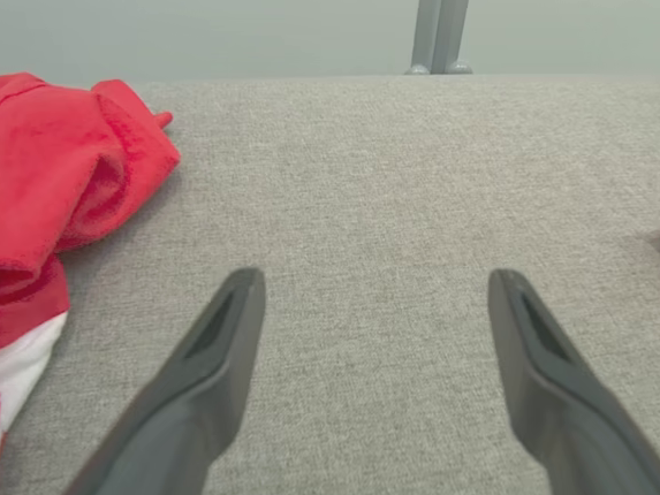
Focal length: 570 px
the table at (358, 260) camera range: 22.3 cm
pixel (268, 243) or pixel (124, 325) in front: Pixel (124, 325)
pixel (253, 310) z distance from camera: 10.2 cm
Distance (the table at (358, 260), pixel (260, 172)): 7.4 cm
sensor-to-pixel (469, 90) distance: 35.0 cm
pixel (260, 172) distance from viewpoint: 26.7 cm
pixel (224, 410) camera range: 8.7 cm
